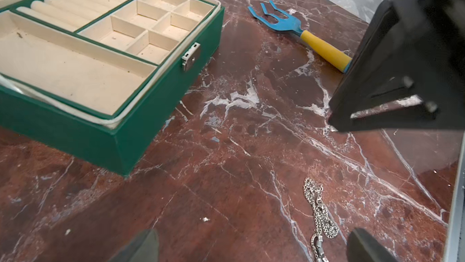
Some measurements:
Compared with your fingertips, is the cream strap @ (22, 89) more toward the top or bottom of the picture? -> top
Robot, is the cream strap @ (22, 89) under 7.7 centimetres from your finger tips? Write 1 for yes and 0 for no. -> 0
